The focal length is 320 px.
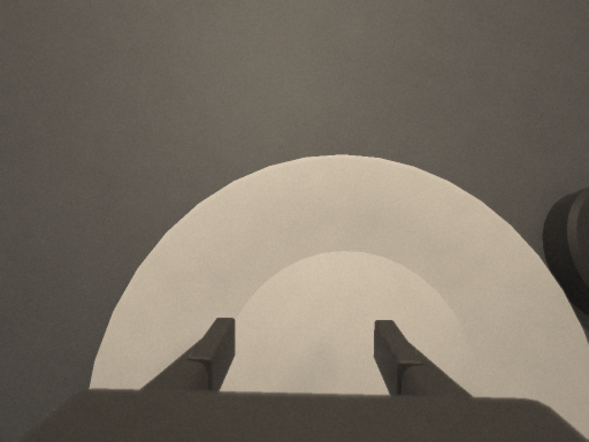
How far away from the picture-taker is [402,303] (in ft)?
0.584

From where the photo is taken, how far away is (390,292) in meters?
0.179

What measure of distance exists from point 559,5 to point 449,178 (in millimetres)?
205

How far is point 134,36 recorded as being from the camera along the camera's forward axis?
21.4 centimetres

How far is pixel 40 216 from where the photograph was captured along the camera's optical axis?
6.86 inches

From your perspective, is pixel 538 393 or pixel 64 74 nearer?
pixel 538 393

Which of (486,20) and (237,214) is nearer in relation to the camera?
(237,214)

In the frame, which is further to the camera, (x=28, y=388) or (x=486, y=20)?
(x=486, y=20)

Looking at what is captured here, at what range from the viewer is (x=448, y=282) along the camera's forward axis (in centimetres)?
18.2

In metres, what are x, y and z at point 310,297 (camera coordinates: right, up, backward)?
(0.009, -0.042, -0.174)

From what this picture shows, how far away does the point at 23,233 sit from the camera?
17.1 cm

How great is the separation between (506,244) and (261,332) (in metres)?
0.143

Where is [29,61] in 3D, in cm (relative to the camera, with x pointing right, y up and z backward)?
(-16.8, 10.1, -20.0)

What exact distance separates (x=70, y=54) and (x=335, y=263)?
0.214 m

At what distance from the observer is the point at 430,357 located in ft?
0.562

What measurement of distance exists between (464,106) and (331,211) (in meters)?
0.134

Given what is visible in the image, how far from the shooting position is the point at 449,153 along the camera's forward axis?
21.4 centimetres
